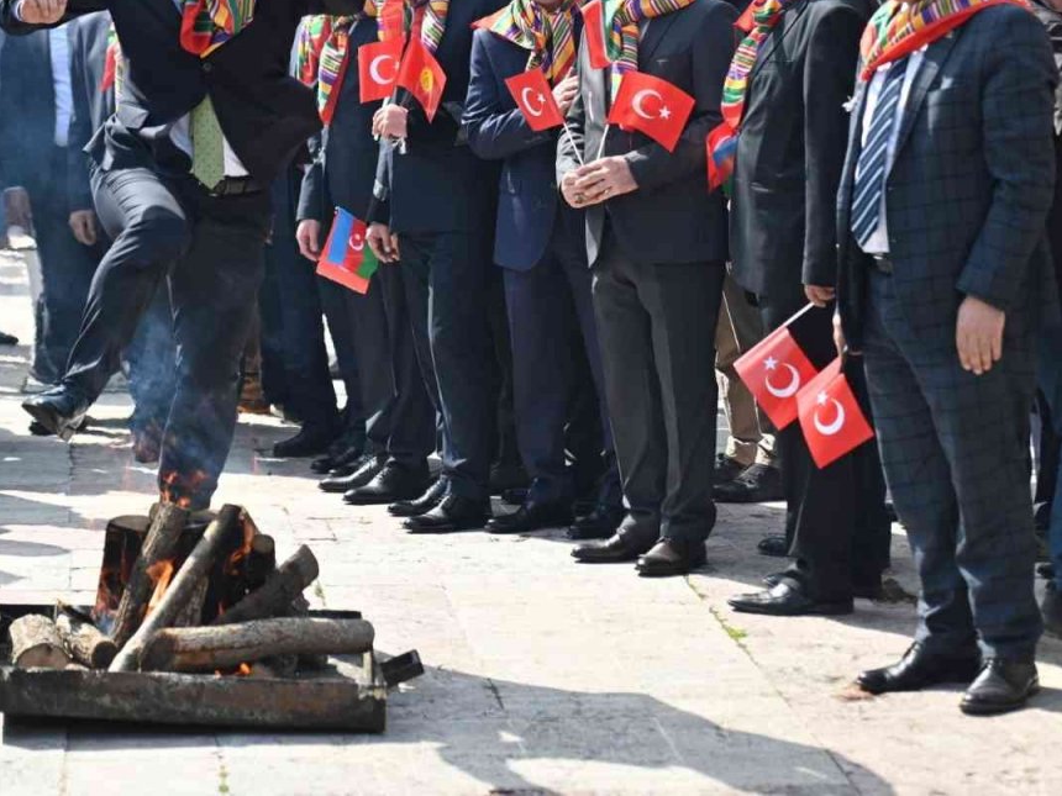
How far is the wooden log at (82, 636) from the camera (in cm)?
609.4
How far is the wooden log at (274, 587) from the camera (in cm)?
632.0
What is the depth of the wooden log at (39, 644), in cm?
604.7
